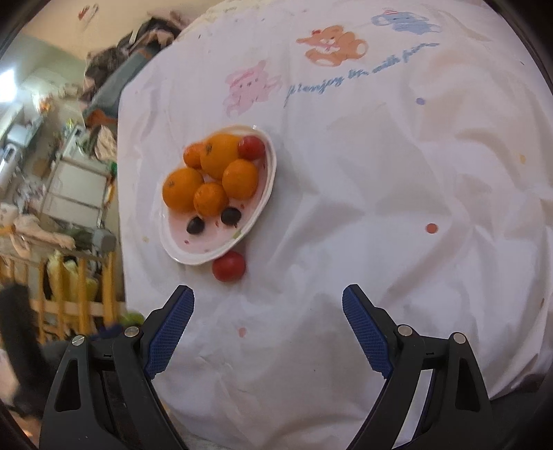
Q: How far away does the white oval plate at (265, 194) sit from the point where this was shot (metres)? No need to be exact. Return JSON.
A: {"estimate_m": 0.21}
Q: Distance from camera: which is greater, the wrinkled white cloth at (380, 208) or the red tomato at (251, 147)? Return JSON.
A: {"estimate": "red tomato"}
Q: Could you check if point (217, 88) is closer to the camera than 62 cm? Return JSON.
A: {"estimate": true}
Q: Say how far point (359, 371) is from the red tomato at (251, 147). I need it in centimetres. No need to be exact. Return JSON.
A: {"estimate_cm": 24}
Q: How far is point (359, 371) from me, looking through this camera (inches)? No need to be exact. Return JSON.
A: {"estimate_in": 5}
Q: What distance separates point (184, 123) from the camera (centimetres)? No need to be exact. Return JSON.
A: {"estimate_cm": 36}
